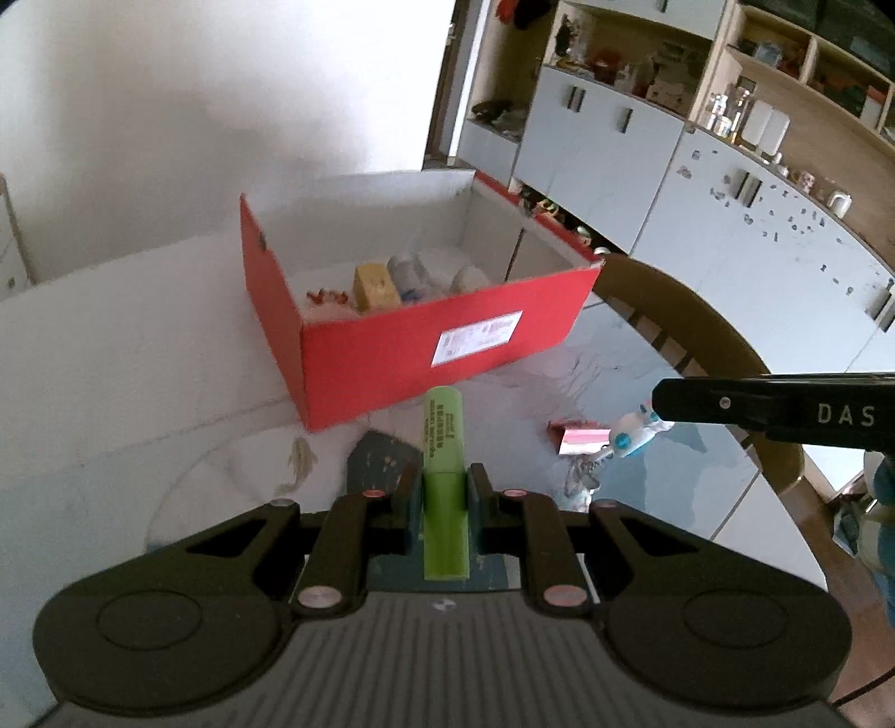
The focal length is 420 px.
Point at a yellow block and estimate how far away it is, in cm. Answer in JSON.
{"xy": [374, 289], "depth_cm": 38.9}
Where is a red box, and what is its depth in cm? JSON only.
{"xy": [343, 370], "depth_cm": 27.1}
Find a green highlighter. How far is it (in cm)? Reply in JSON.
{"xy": [446, 524], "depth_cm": 13.3}
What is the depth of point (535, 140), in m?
2.276
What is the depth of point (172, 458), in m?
0.265
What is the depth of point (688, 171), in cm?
156.0
